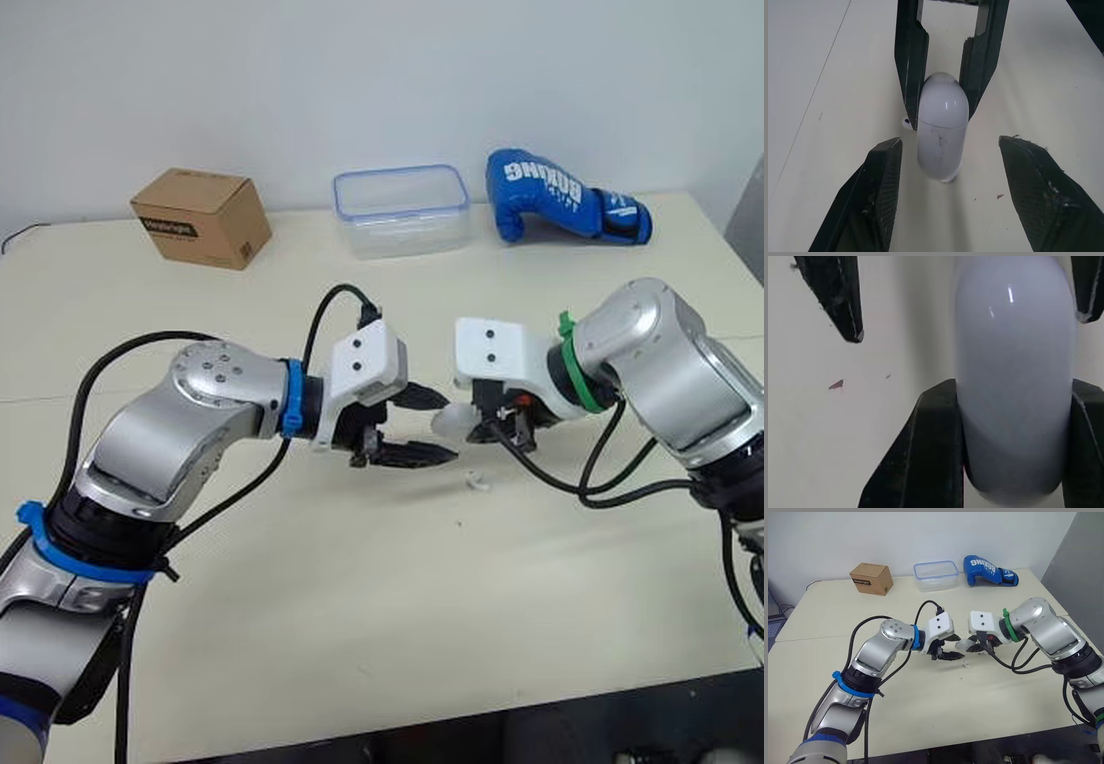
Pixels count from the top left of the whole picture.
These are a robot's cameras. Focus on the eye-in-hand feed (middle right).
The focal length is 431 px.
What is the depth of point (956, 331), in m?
0.073
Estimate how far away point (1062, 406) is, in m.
0.074
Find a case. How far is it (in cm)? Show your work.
Location: (1015, 357)
Edge pixels: (955, 366), (1073, 366)
Span in pixels = 1073 − 955 = 118 px
Real span ≈ 2.0 cm
Distance from the camera = focal length × real span ÷ span in pixels = 431 × 2.0 ÷ 118 = 7.3 cm
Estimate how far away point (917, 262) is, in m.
0.185
